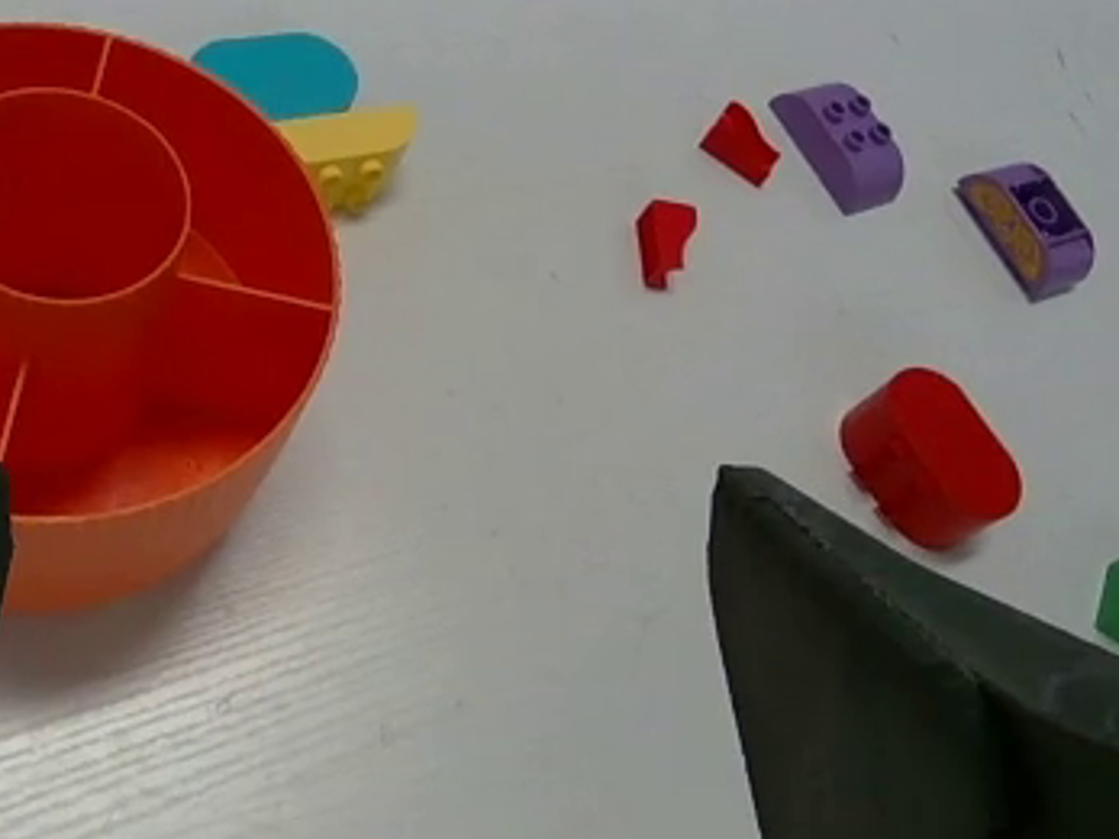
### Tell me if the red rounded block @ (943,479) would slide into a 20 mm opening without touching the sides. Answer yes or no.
no

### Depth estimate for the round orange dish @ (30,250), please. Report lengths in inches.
13.3 in

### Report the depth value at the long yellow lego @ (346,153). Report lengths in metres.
0.442 m

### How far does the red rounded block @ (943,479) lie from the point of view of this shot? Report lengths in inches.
17.7 in

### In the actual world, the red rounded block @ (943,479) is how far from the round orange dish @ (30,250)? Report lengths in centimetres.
32.2 cm

